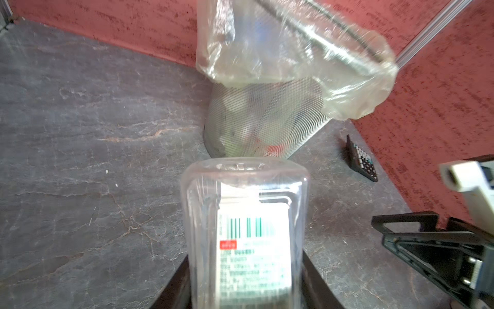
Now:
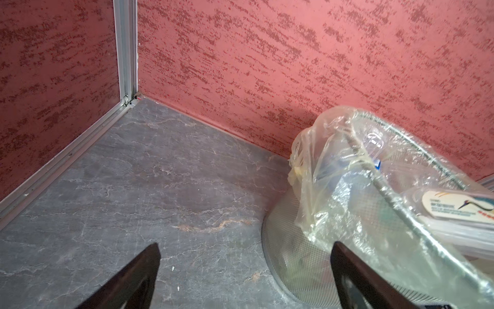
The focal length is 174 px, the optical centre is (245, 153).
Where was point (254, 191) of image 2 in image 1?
[191, 104]
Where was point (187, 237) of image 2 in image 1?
[118, 146]
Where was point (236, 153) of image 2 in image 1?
[166, 74]
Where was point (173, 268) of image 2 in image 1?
[107, 171]
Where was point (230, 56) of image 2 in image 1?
out of view
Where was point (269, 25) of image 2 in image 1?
out of view
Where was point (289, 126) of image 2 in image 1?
hidden
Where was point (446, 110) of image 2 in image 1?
out of view
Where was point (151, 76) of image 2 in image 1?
out of view
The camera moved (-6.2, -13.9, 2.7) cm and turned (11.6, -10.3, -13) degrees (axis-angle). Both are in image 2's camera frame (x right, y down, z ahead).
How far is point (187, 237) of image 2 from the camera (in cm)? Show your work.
Match in image 1: (118, 146)
Lens distortion: small, but non-square pixels can throw off triangulation
Depth by eye ≈ 33.3 cm
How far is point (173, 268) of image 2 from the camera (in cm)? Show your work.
Match in image 1: (107, 171)
Lens distortion: small, but non-square pixels can throw off triangulation
Depth by eye ≈ 29.4 cm
